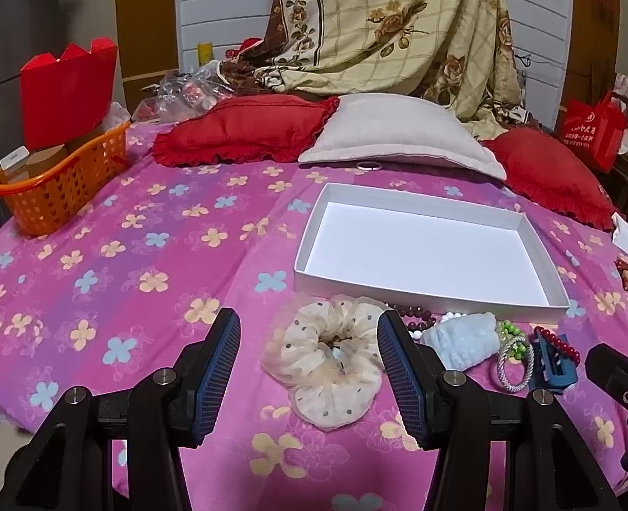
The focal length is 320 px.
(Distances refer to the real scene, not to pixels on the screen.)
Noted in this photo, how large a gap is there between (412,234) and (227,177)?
13.67 inches

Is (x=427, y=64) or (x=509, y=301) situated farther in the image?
(x=427, y=64)

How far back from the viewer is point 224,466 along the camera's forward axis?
0.652ft

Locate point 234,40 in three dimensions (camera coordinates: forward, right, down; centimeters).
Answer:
(106.1, -32.5, -88.5)

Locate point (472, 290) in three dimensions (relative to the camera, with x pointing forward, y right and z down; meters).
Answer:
(0.350, 0.192, 0.044)

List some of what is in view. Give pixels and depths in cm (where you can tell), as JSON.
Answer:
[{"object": "cream dotted scrunchie", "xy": [330, 360], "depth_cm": 25.1}, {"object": "orange basket", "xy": [60, 180], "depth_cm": 38.4}, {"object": "empty white tray", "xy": [429, 289]}]

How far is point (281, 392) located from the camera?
254 mm

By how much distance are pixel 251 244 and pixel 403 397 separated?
1.115 feet

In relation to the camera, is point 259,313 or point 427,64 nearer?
point 259,313

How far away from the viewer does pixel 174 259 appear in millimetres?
383

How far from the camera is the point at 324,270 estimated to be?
374 mm

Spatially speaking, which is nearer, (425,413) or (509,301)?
(425,413)

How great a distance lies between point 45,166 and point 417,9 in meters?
1.169

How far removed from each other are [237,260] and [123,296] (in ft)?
0.493

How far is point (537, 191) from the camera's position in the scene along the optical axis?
542 mm

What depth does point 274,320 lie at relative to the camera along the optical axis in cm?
31.7

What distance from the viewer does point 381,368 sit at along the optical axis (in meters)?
0.250

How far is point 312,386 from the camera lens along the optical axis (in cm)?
23.8
